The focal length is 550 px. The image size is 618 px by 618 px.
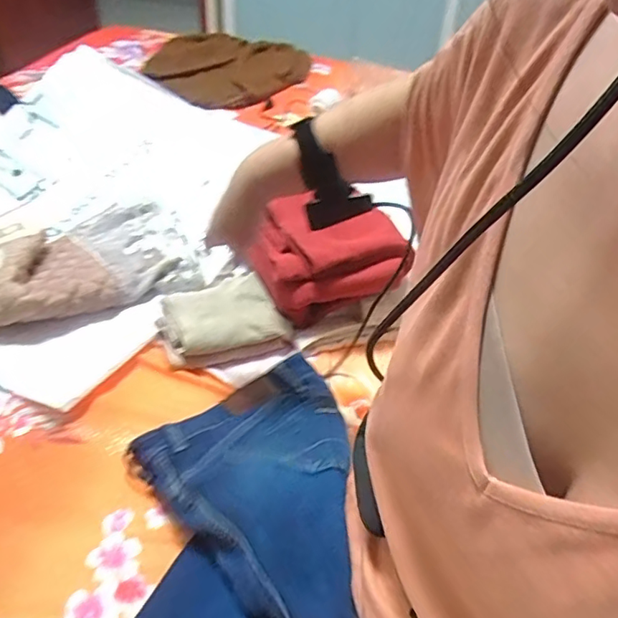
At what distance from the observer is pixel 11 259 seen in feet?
2.488

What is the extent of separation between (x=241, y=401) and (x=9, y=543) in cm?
27.8

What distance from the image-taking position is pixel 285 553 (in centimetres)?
39.2

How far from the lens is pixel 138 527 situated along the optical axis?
0.572 m

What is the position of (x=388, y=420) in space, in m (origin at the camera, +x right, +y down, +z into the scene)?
(0.044, 0.062, 0.304)

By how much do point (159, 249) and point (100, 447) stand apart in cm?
32.7

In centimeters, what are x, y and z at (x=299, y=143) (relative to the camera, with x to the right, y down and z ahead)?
(-0.9, -15.3, 50.7)

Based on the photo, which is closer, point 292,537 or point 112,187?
point 292,537

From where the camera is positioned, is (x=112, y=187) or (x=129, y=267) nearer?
(x=129, y=267)

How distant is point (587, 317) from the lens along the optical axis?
199 mm

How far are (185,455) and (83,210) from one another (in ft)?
1.817

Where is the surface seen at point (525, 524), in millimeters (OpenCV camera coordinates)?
(85, 85, 216)

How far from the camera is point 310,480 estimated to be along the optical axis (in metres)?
0.459

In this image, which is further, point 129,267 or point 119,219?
point 119,219

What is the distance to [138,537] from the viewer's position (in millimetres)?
566

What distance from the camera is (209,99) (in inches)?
55.82

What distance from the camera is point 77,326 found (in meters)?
0.782

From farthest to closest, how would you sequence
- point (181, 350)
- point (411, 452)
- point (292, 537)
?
point (181, 350)
point (292, 537)
point (411, 452)

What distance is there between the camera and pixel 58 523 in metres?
0.574

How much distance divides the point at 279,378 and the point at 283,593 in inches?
13.77

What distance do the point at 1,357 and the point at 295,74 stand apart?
1270 mm

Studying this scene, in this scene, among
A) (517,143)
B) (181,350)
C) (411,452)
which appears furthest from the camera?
(181,350)

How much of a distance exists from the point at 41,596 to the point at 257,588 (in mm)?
262
